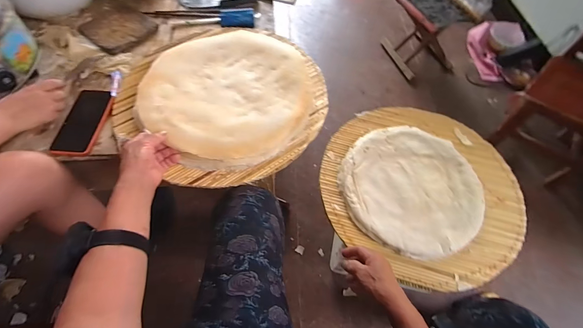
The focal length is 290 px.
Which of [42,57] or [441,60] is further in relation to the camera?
[441,60]

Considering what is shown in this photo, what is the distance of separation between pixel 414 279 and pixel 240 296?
0.399 meters

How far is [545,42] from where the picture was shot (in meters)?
1.281

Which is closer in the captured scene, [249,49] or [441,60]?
[249,49]

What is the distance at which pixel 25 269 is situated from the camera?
0.963m

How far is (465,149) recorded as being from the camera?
0.824 metres

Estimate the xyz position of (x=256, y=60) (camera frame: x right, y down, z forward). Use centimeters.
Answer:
(-7.9, -23.7, 65.5)

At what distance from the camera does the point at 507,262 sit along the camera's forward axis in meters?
0.645

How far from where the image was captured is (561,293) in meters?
0.900

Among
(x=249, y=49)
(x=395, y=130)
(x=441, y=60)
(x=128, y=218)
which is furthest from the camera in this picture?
(x=441, y=60)

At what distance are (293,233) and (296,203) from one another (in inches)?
4.40

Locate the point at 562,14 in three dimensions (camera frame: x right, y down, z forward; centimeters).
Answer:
(116.4, -64.0, 123.9)

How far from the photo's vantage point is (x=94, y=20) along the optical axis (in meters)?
0.797

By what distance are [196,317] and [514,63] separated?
5.230 ft

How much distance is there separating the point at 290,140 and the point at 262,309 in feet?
1.013

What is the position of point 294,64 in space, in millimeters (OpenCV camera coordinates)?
(6, -220, 638)

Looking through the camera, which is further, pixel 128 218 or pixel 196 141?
pixel 196 141

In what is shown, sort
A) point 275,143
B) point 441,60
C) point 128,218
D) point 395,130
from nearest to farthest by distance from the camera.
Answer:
point 128,218
point 275,143
point 395,130
point 441,60

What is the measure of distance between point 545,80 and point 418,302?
0.941 meters

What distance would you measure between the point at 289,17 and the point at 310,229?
3.871 feet

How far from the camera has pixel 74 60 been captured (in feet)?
2.354

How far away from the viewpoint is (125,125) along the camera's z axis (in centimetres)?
60.1

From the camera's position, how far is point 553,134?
1.132m
